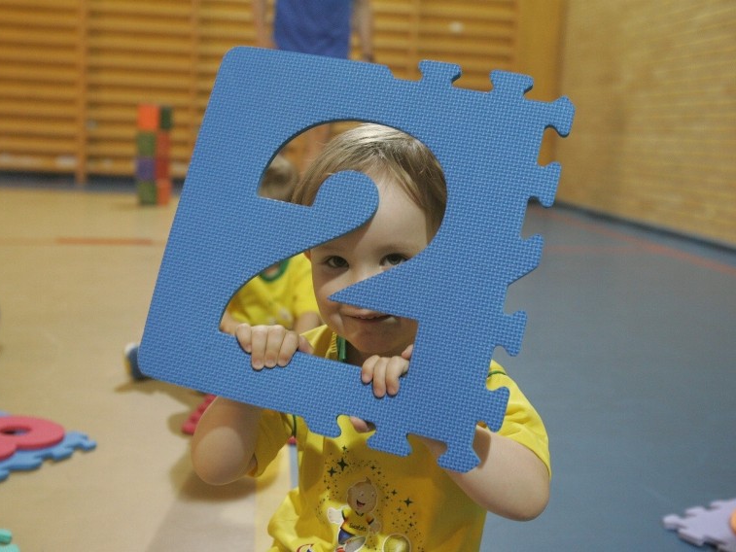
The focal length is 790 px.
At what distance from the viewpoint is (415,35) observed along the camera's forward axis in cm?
692

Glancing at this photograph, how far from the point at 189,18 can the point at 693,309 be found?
5.22 metres

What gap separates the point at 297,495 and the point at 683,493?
0.86m

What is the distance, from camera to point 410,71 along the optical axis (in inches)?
276

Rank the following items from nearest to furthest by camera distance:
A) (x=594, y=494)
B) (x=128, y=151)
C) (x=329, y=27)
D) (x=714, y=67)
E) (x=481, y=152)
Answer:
(x=481, y=152) → (x=594, y=494) → (x=329, y=27) → (x=714, y=67) → (x=128, y=151)

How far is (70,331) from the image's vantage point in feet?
7.60

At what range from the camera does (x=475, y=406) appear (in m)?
0.72

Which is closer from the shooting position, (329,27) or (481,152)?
(481,152)

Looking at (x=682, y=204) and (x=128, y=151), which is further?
(x=128, y=151)

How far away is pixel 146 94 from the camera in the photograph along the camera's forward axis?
22.6 feet

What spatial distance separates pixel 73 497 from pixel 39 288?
1.65m

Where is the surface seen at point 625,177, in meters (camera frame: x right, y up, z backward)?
(1.81, 0.69, -5.62)

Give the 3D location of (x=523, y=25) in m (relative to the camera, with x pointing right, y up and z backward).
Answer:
(1.38, 2.22, -7.07)

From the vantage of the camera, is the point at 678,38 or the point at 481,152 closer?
the point at 481,152

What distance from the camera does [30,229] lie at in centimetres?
408

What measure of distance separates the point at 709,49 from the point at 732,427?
340 cm

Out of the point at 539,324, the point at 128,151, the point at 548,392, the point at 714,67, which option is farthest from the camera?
the point at 128,151

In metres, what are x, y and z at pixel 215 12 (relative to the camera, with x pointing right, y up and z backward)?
(-1.31, 2.26, -6.78)

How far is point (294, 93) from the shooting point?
79 cm

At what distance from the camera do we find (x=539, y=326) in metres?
2.67

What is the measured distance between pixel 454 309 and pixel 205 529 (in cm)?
75

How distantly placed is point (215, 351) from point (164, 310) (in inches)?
2.6

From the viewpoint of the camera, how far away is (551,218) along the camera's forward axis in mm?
5985
